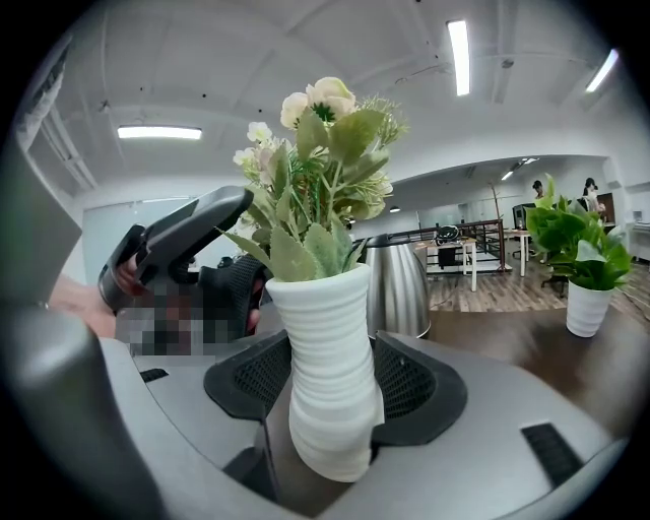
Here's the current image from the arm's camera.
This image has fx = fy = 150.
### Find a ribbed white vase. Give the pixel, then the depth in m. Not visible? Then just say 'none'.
(330, 376), 0.07 m

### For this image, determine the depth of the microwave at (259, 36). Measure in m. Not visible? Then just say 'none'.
none

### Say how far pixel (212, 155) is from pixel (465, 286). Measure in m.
5.15

